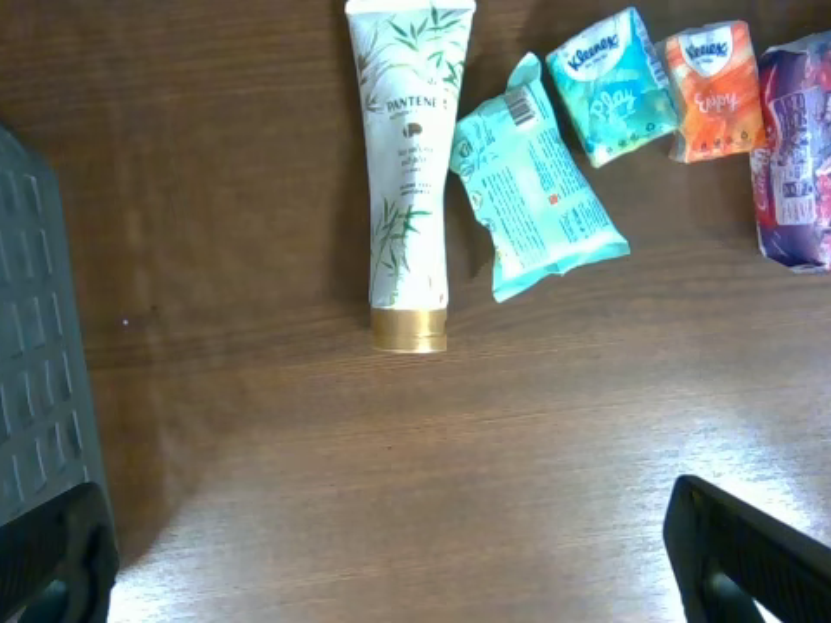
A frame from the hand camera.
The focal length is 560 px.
Operator: Measuring in pixels up from the bottom edge of the photo, is the orange pack at a lesser height than the teal wipes packet at pixel (539, 210)?
[A] yes
[B] no
Robot: B
Operator: Is the strip of image to the left of the orange pack wider than the strip to its right?
[A] no
[B] yes
Robot: B
Operator: In a swap of the Pantene tube and the teal wipes packet at pixel (539, 210), is the Pantene tube's trip across the image toward the right or left?
[A] right
[B] left
Robot: A
Operator: Would a robot that believes the orange pack is further right than the teal wipes packet at pixel (539, 210) in this view be mistaken?
[A] no
[B] yes
Robot: A
Operator: For a loop over y counting up from 0 in top-left-origin pixel coordinates, which is reached first, the teal wipes packet at pixel (539, 210) or the Pantene tube?
[A] the Pantene tube
[B] the teal wipes packet
Robot: A
